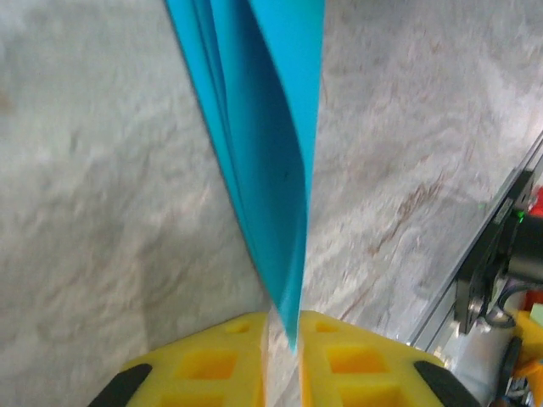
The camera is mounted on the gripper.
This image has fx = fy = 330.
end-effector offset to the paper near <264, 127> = 0 centimetres left, 5 centimetres up, 1 centimetre forward.
